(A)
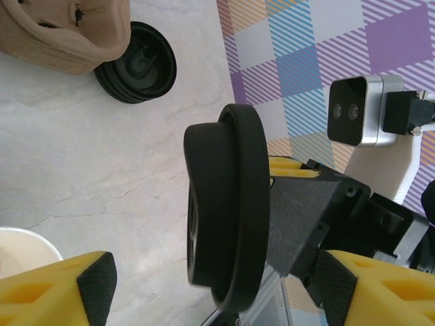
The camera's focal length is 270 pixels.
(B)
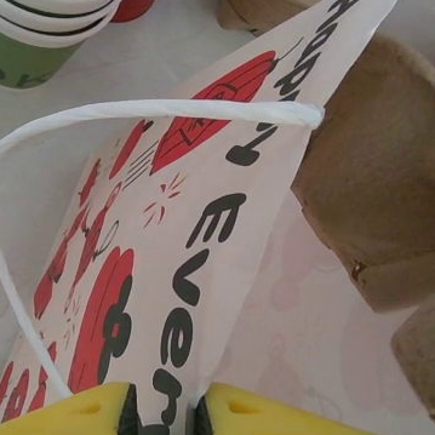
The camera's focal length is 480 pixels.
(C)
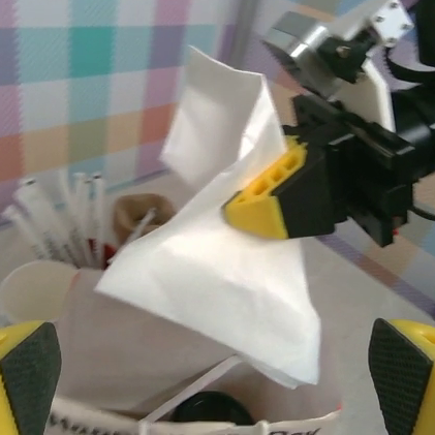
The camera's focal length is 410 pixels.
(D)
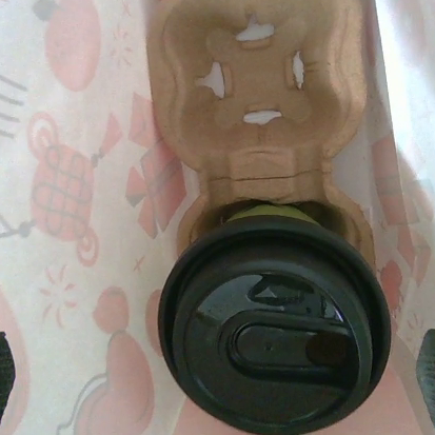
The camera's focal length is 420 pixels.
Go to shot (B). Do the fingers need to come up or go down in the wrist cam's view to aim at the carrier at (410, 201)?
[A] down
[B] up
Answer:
[B] up
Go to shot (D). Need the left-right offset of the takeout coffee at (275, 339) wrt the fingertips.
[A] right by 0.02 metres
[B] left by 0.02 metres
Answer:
[A] right by 0.02 metres
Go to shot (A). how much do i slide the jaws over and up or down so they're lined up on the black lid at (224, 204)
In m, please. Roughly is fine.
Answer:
right by 0.00 metres, up by 0.02 metres
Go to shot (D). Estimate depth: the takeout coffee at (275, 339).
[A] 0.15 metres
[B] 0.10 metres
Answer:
[A] 0.15 metres
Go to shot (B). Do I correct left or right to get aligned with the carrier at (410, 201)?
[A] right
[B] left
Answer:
[A] right
